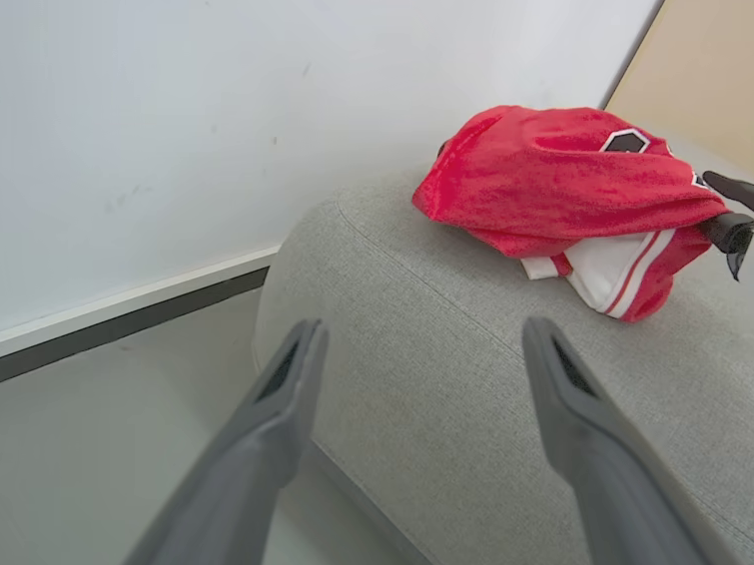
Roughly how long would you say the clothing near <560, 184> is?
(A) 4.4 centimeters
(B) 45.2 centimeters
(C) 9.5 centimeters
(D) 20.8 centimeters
D

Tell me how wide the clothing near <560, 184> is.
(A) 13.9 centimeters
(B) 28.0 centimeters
A

